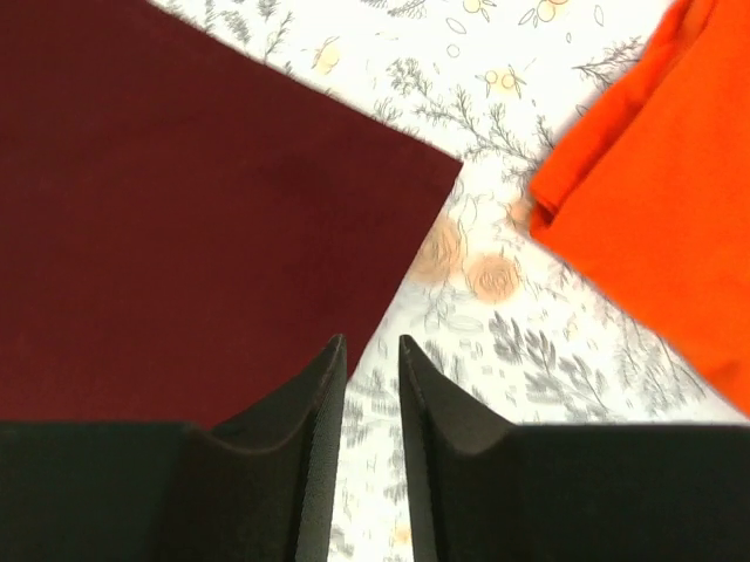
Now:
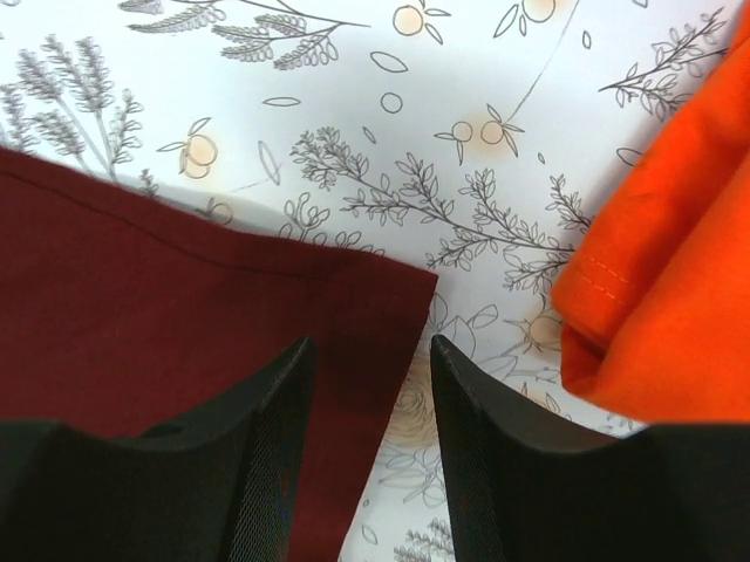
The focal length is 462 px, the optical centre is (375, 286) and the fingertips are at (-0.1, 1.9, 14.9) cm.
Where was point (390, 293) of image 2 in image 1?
[431, 170]
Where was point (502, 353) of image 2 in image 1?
[492, 222]
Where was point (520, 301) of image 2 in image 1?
[508, 190]
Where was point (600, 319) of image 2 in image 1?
[556, 196]
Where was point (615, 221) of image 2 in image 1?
[570, 145]
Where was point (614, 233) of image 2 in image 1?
[568, 151]
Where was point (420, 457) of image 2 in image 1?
[428, 290]
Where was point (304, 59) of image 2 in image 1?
[406, 12]
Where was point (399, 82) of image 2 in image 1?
[459, 39]
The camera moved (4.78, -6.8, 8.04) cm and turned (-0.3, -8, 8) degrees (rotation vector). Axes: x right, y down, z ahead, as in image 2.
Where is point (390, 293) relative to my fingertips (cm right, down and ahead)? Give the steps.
Match in image 1: (431, 170)
Lens distortion: small
Without the rotation = (431, 170) rotated by (0.3, 8, -8) degrees = (480, 153)
Disparity in y = 153 - 293 = -140 px
Pixels from centre = 153 - 286 = -133 px
Depth = (focal length * move down - pixels from centre * move ahead) / disparity = (462 * (-6.8) - (-133) * 8.04) / (-140) = (-3141.6 - (-1069.32)) / (-140) = -2072.28 / (-140) = 14.8 cm
Right of the camera = (x - centre x) * depth / focal length = (390 - 375) * 14.8 / 462 = 0.5 cm
Down from the camera = (y - centre y) * depth / focal length = (293 - 286) * 14.8 / 462 = 0.2 cm
Offset = (right, down, depth) - fingertips = (0.5, 0.2, 14.8) - (-0.1, 1.9, 14.9) = (0.6, -1.7, -0.1) cm
Between the fingers? maybe
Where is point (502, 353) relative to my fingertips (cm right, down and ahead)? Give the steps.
Match in image 1: (492, 222)
Lens distortion: small
Without the rotation = (492, 222) rotated by (0.3, 8, -8) degrees = (553, 196)
Disparity in y = 196 - 353 = -157 px
Pixels from centre = 196 - 286 = -90 px
Depth = (focal length * move down - pixels from centre * move ahead) / disparity = (462 * (-6.8) - (-90) * 8.04) / (-157) = (-3141.6 - (-723.6)) / (-157) = -2418 / (-157) = 15.4 cm
Right of the camera = (x - centre x) * depth / focal length = (502 - 375) * 15.4 / 462 = 4.2 cm
Down from the camera = (y - centre y) * depth / focal length = (353 - 286) * 15.4 / 462 = 2.2 cm
Offset = (right, down, depth) - fingertips = (4.2, 2.2, 15.4) - (-0.1, 1.9, 14.9) = (4.3, 0.3, 0.5) cm
Between the fingers? maybe
